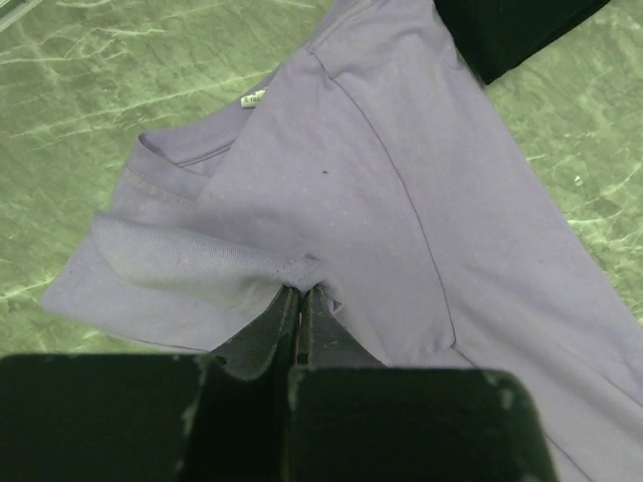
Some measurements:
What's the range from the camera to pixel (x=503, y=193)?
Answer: 28.9 cm.
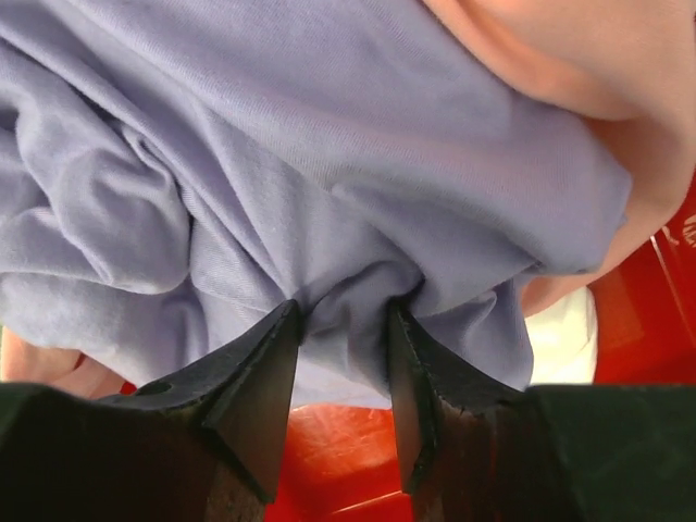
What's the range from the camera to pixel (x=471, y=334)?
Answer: 14.9 cm.
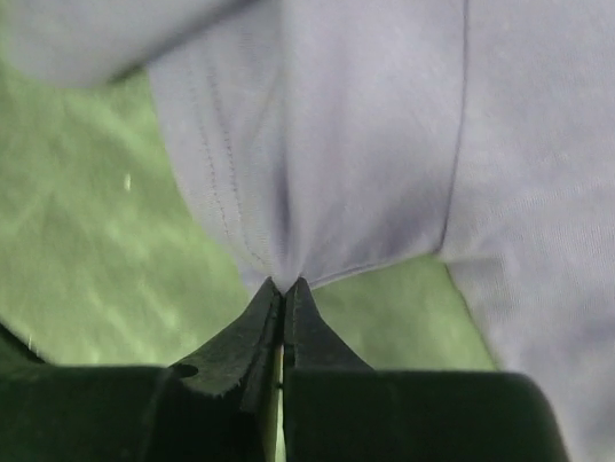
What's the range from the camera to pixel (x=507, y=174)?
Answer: 13.5 cm.
